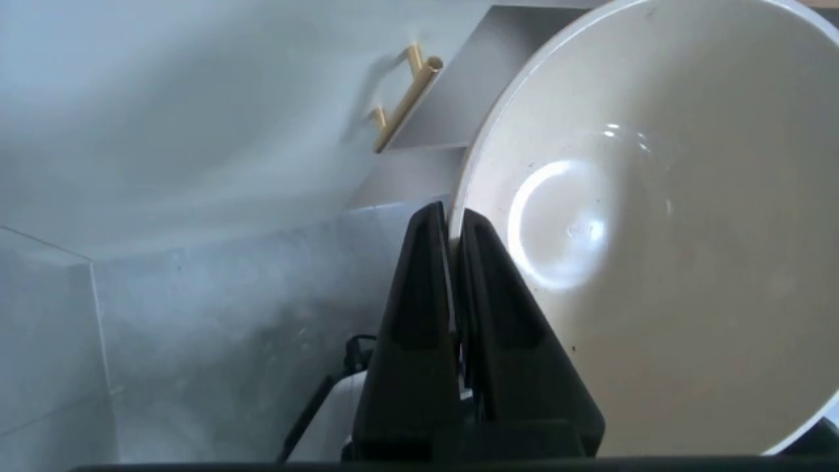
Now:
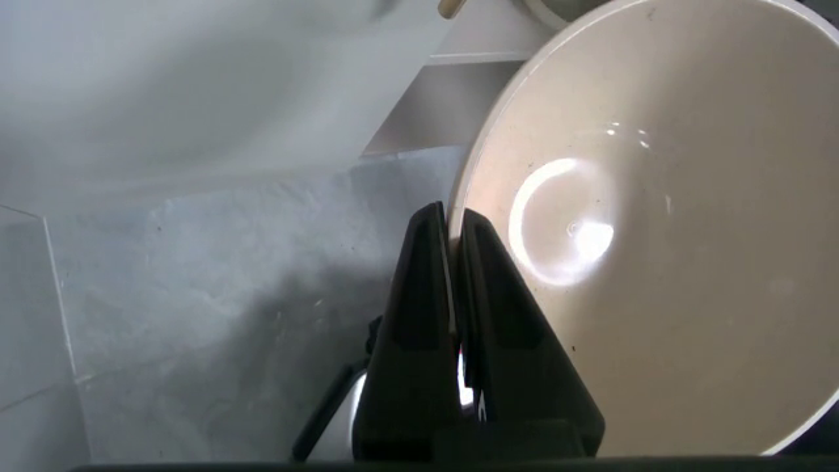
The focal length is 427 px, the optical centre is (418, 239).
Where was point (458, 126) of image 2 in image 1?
[422, 184]
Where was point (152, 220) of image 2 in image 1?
[174, 261]
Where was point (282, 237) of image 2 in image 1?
[278, 275]
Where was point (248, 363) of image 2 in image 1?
[248, 379]
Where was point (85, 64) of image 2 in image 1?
[166, 181]
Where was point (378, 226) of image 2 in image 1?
[358, 264]
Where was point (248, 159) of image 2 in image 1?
[254, 218]
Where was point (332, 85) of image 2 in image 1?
[314, 177]
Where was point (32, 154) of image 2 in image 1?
[113, 224]
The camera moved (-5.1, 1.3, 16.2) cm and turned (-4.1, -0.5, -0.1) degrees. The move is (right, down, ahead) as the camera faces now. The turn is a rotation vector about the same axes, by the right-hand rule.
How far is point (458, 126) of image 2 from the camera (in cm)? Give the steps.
In image 1: (422, 184)
Lens distortion: small
Without the rotation = (422, 184) rotated by (4.1, 0.5, 0.1) degrees = (426, 153)
Disparity in x = 426 - 458 = -32 px
Pixels from centre = 426 - 418 = 8 px
Depth = (focal length * move right - pixels from centre * move ahead) / disparity = (427 * (-5.1) - 8 * 16.2) / (-32) = (-2177.7 - 129.6) / (-32) = -2307.3 / (-32) = 72.1 cm
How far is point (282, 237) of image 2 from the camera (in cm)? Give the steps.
In image 1: (278, 275)
Lens distortion: small
Without the rotation = (278, 275) rotated by (4.1, 0.5, 0.1) degrees = (283, 244)
Disparity in y = 244 - 237 = 7 px, too small to triangulate
Estimated depth: about 71.6 cm
